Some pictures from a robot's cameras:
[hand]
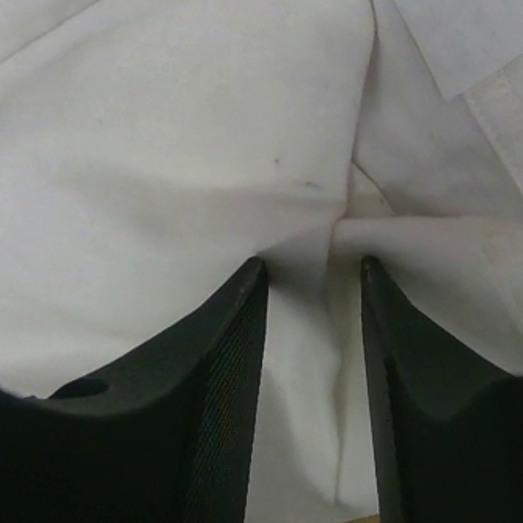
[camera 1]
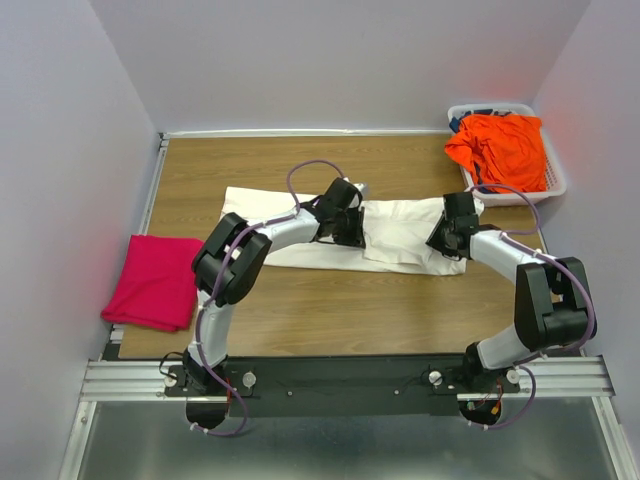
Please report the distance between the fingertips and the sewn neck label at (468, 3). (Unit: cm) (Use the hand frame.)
roughly 7.3 centimeters
